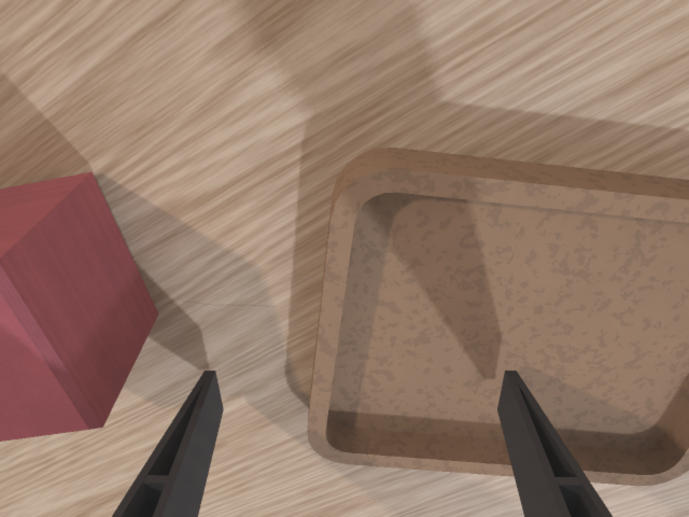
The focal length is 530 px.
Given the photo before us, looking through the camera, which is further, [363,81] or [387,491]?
[387,491]

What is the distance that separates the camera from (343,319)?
121mm

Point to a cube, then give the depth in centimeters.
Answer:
[65,308], 8.9 centimeters

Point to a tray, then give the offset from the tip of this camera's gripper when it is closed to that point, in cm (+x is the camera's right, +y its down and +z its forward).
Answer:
[501, 311], offset (3.2, -1.9, -0.6)

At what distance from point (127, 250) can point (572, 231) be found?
9.4cm

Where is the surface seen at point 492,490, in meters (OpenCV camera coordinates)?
(0.045, 0.070, 0.159)

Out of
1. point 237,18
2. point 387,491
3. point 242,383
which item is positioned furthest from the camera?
point 387,491

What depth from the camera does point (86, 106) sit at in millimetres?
98

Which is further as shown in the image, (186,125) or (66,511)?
(66,511)

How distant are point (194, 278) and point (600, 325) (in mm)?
94

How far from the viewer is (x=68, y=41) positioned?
0.093m

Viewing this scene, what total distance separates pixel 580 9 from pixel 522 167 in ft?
0.092

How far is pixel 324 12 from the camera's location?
9.0 cm

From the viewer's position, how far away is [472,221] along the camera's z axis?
0.353 feet

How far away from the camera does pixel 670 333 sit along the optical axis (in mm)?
123

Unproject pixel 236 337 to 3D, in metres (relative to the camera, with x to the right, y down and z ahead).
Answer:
(-0.026, 0.019, 0.128)

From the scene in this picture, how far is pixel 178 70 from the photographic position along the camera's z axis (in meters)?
0.095

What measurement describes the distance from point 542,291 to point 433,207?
0.033m

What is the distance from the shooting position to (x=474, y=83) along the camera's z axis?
0.316 feet
